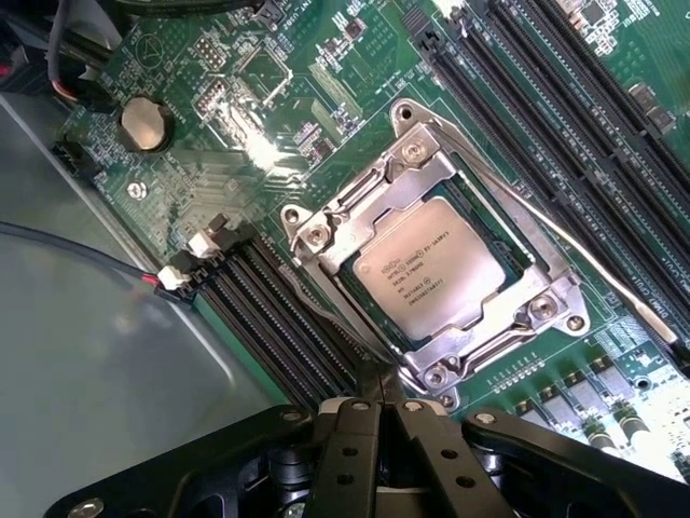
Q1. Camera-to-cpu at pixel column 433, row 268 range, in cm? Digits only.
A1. 15.1

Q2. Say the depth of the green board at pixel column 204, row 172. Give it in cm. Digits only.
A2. 17.2

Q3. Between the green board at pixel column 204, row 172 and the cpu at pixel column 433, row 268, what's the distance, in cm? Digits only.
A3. 9.9

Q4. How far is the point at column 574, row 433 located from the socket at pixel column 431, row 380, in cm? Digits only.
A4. 5.7

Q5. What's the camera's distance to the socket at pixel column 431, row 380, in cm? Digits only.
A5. 16.3

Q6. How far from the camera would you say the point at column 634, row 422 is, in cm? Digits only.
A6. 15.1

